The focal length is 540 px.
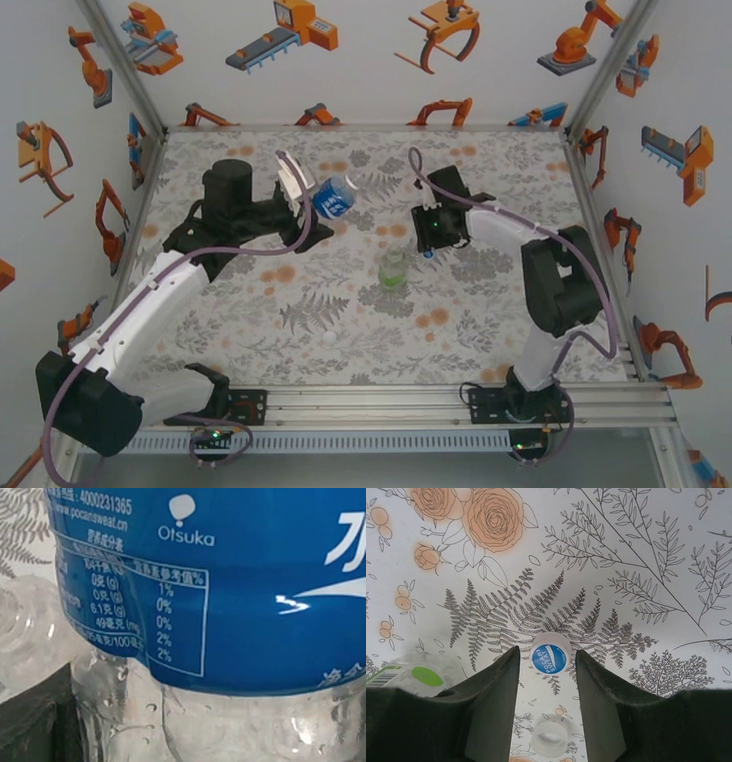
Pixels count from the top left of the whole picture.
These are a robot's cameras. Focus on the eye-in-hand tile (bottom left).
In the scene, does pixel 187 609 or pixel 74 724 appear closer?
pixel 187 609

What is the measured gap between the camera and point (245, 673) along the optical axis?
0.072 m

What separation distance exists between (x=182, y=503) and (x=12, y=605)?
0.218 metres

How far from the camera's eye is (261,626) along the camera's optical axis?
7.0cm

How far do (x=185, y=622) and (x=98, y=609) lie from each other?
1.8cm

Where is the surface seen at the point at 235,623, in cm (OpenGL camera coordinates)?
(0.7, 0.0, -7.0)

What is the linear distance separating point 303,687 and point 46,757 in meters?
0.046

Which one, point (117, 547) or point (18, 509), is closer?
point (117, 547)

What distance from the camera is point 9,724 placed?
0.094m

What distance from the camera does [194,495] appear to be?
0.065 meters

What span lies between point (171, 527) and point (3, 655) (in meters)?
0.230

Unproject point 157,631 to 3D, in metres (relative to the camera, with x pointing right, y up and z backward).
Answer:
(-0.003, -0.001, -0.076)

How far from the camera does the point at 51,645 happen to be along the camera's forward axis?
0.979 ft

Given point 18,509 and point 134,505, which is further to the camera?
point 18,509

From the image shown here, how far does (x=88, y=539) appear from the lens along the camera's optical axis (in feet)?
0.261

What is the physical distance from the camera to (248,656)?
71 mm

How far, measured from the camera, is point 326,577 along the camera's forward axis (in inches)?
2.70
